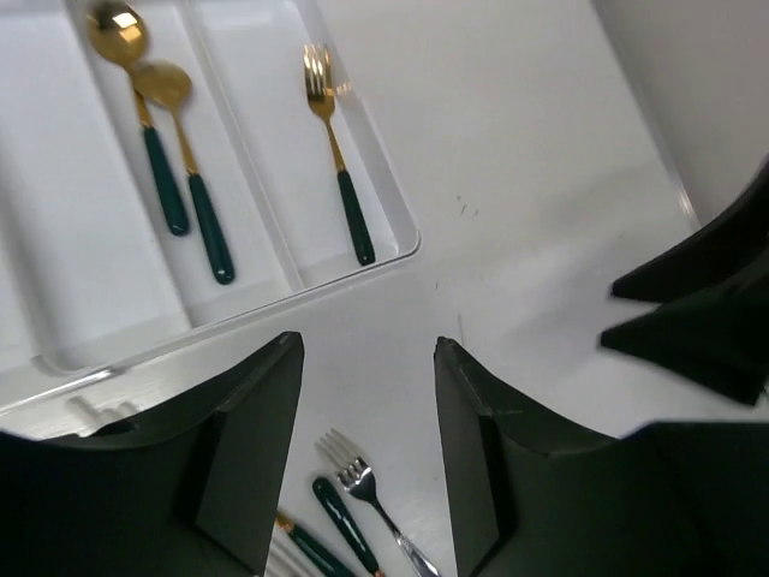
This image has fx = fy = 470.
Which of the gold fork near <319, 83> or the silver fork near <356, 477> survives longer if the picture is cropped upward from its bottom?
1: the silver fork 2: the gold fork
Answer: 2: the gold fork
Starting a slow upward pan at the bottom of the picture, which would a viewer see before the other: the silver fork near <356, 477> or the gold fork near <319, 83>?
1: the gold fork 2: the silver fork
Answer: 2: the silver fork
